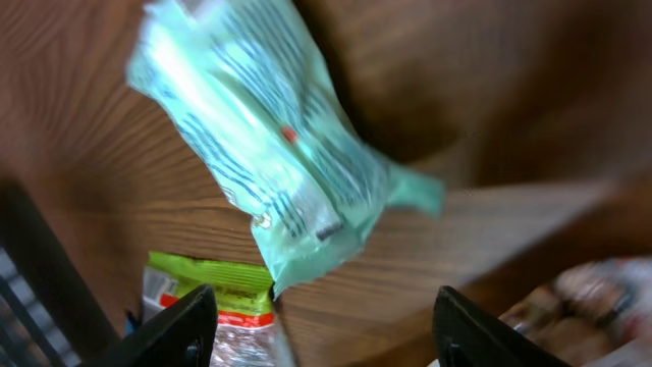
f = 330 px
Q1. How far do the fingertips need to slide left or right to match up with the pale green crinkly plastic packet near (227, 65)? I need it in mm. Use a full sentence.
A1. Taken left-right from the claw, the pale green crinkly plastic packet near (227, 65) is located 28 mm to the left.

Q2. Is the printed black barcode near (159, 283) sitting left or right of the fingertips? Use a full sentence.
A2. Relative to the end effector, the printed black barcode near (159, 283) falls on the left.

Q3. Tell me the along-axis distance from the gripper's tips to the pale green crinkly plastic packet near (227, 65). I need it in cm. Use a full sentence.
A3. Depth-wise, along the approach, the pale green crinkly plastic packet near (227, 65) lies in front of the fingers by 3.2 cm.

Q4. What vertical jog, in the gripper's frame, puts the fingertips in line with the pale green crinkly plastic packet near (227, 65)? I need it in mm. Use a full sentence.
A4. The gripper's vertical error to the pale green crinkly plastic packet near (227, 65), expressed in its own frame, is 62 mm up.

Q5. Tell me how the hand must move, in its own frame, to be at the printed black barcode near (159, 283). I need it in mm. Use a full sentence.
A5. The fingertips will meet the printed black barcode near (159, 283) after a gripper-frame move of 122 mm to the left, 100 mm down and 118 mm forward.

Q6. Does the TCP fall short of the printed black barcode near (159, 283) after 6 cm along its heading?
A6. Yes.

